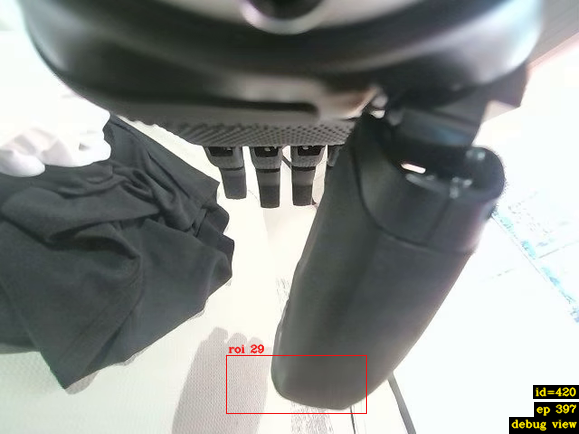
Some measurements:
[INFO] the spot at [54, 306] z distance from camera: 21.9 cm
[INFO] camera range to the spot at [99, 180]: 28.1 cm
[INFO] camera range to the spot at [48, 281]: 21.8 cm
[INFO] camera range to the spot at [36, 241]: 21.5 cm
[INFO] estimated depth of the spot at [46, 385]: 22.1 cm
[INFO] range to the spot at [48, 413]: 22.0 cm
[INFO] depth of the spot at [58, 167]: 24.9 cm
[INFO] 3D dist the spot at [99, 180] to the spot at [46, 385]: 18.6 cm
